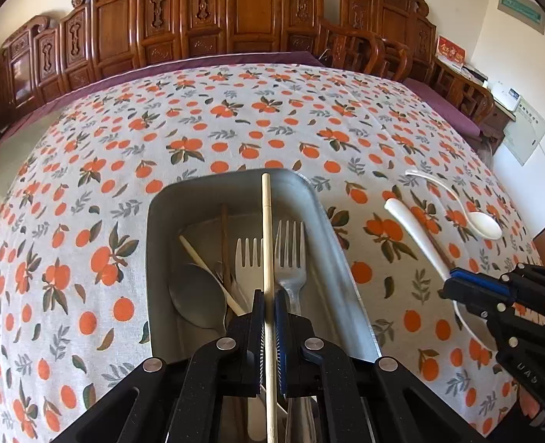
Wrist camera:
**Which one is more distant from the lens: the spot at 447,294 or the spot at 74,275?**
spot at 74,275

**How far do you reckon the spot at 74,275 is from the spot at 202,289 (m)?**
0.141

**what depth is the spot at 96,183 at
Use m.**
0.236

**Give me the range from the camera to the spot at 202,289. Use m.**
0.160

